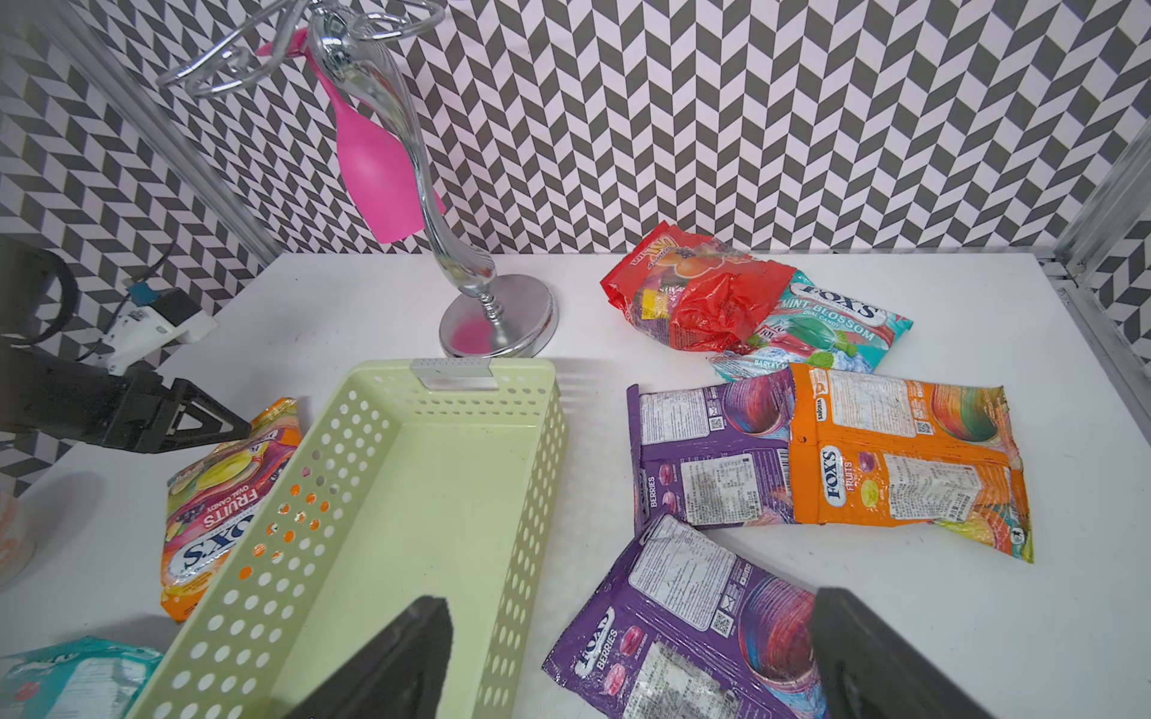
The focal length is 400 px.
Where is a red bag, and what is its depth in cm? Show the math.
Position in the image: (692, 292)
Endpoints: (618, 265), (764, 319)
Size in pixels = √((764 − 618)² + (319 − 265)²) = 156 px
True size ≈ 17.0 cm
Depth = focal length × true size / size in pixels = 400 × 17.0 / 156 = 43.6 cm
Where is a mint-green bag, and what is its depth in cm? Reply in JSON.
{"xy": [835, 323], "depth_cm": 40.7}
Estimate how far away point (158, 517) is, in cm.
40.4
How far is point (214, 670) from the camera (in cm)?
25.7
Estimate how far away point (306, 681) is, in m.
0.30
